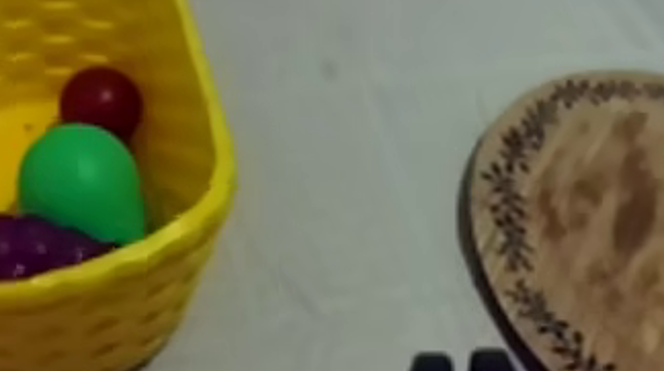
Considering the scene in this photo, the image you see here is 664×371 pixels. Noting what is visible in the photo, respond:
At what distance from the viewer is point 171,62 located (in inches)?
14.75

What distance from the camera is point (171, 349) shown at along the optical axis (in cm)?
35.9

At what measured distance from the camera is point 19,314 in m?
0.259

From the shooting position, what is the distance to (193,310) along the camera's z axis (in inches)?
14.75

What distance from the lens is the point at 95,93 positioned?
1.336ft

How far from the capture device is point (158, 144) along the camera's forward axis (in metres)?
0.390

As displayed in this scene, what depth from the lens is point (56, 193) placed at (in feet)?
1.124

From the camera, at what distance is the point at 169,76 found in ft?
1.234
